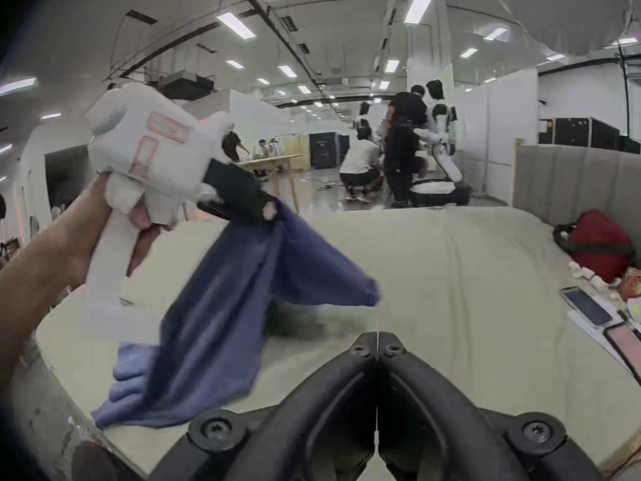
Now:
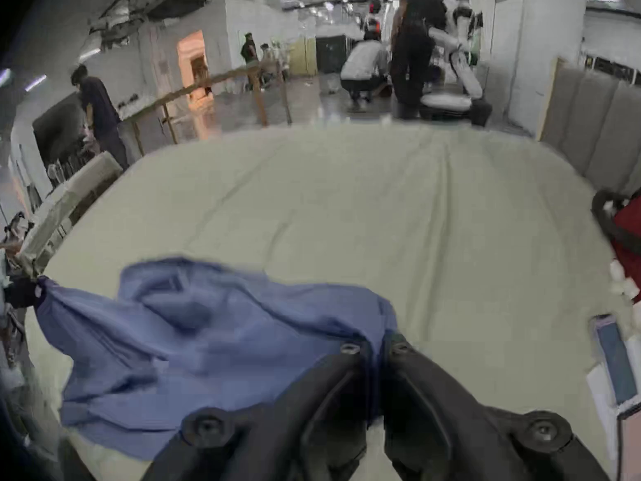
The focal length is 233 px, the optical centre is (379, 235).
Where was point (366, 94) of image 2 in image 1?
[362, 188]
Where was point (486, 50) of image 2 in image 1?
[461, 137]
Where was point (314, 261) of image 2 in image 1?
[382, 285]
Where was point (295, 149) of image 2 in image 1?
[334, 228]
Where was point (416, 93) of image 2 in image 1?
[407, 183]
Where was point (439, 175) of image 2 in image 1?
[444, 237]
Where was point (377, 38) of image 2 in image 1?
[369, 137]
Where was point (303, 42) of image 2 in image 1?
[298, 138]
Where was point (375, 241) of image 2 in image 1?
[416, 273]
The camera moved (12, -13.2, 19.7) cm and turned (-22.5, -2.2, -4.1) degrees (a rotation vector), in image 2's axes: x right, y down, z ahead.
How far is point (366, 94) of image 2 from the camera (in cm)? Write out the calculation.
Match in image 1: (362, 188)
Lens distortion: too large to triangulate
Depth by eye ~ 242.1 cm
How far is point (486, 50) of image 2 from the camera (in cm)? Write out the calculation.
Match in image 1: (461, 137)
Lens distortion: too large to triangulate
Depth by eye ~ 252.4 cm
